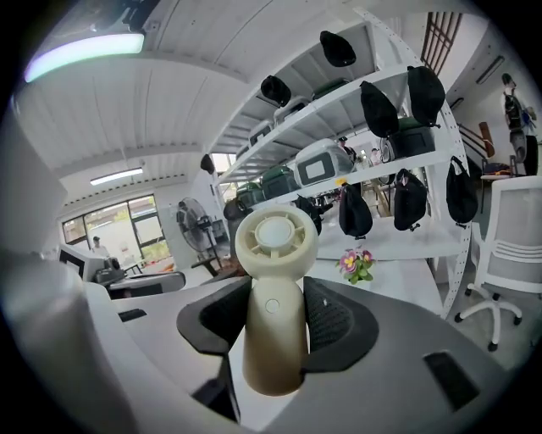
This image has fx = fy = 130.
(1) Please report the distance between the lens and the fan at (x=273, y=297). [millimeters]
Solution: 80 millimeters
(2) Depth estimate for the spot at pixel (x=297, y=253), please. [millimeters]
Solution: 93 millimeters
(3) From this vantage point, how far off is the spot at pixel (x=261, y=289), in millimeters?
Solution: 84 millimeters
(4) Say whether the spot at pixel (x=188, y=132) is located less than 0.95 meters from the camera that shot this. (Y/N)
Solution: N
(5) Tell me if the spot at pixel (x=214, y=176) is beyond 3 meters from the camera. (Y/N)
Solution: N
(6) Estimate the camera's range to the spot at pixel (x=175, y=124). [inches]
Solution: 63.3 inches
